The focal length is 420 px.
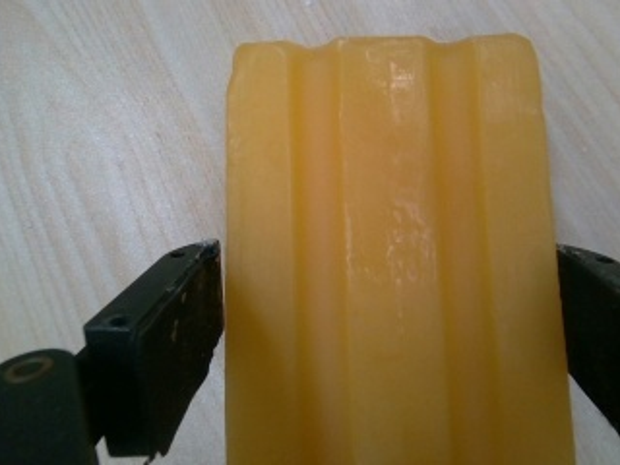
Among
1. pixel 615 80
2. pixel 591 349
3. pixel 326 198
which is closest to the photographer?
pixel 591 349

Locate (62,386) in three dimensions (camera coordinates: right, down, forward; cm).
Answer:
(-3.4, 2.1, 6.0)

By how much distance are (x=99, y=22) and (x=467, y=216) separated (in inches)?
4.99

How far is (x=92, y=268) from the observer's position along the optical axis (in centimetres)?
12.7

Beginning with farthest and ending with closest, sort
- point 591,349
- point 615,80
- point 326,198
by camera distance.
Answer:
point 615,80, point 326,198, point 591,349

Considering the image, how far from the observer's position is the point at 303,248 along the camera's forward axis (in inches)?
3.73

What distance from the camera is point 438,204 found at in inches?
3.61

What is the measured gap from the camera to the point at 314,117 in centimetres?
9.8

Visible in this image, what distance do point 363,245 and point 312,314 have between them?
1.9 cm

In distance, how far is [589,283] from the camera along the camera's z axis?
7.2cm

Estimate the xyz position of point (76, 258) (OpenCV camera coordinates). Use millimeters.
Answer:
(-68, 8, 128)

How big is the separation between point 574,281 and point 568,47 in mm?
83

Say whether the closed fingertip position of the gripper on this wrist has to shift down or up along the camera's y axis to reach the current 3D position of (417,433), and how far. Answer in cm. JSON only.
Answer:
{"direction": "down", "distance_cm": 3.6}

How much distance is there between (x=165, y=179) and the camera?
128 mm

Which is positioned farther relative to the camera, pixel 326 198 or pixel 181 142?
pixel 181 142

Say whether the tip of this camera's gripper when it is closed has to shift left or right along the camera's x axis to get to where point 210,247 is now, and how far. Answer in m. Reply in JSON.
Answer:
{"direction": "left", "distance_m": 0.038}

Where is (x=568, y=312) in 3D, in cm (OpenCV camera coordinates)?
(5.0, 1.6, 7.8)

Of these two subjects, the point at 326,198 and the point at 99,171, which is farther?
the point at 99,171

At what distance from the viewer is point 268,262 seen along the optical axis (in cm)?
9.5

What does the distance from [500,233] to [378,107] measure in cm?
3.9

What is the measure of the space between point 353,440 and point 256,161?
0.211 feet

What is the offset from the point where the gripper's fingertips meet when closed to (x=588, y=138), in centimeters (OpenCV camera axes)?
(6.4, -3.4, 0.5)

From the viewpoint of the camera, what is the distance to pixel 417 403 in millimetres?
87

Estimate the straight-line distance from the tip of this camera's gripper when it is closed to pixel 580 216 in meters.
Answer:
0.06

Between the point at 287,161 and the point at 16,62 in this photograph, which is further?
the point at 16,62

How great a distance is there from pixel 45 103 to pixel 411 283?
0.404ft

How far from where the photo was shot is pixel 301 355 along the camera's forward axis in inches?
3.63
